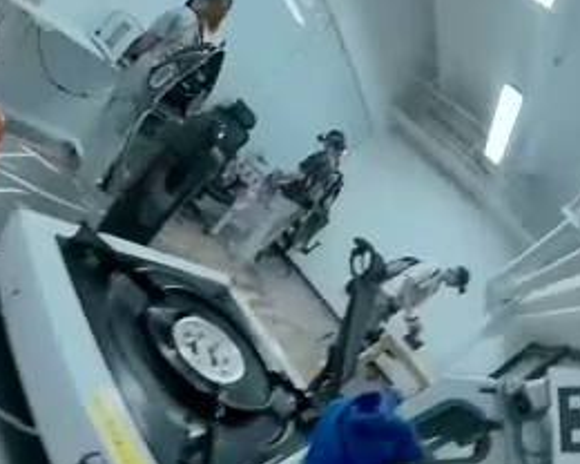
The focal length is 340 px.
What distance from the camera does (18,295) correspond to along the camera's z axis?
18.3 cm

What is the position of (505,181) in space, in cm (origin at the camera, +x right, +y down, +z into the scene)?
(253.9, -72.0, 381.6)

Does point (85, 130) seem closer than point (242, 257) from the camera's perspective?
Yes

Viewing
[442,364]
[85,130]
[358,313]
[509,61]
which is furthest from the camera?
[442,364]

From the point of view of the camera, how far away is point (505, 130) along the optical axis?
3.086 m

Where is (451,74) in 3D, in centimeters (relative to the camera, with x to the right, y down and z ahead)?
(188.0, -195.8, 392.3)

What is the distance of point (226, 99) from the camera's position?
335.9 centimetres

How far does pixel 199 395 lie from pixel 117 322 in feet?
0.246

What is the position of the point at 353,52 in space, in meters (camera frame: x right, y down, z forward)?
(0.669, -1.961, 3.668)

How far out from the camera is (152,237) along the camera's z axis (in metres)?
0.453

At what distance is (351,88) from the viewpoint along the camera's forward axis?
13.344 ft

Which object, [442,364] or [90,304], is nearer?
[90,304]

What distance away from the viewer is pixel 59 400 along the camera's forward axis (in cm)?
14.0

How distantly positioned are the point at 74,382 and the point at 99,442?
35 millimetres

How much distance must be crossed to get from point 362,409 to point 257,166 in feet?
12.604

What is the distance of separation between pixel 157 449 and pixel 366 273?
1.250m

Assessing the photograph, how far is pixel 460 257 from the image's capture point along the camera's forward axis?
3941 mm

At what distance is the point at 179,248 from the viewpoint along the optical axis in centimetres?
269.9

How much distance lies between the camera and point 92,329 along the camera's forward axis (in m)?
0.182

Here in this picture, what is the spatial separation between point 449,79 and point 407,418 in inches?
184.44

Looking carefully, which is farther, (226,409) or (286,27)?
(286,27)

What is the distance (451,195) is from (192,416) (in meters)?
4.589

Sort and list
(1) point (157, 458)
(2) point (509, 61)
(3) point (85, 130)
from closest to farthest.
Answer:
(1) point (157, 458) → (3) point (85, 130) → (2) point (509, 61)
